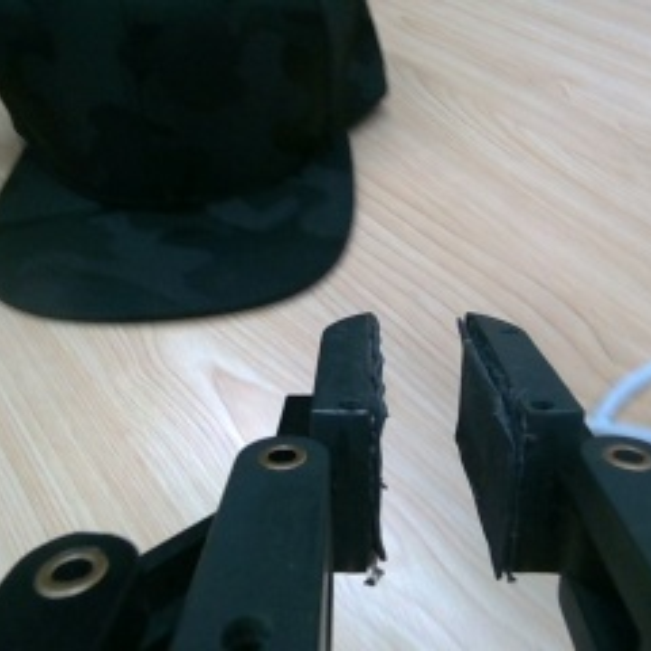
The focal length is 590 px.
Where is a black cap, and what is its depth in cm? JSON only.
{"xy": [172, 215], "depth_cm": 29.0}
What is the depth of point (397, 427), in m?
0.217
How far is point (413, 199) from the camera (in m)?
0.303
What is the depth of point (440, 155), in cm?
32.8
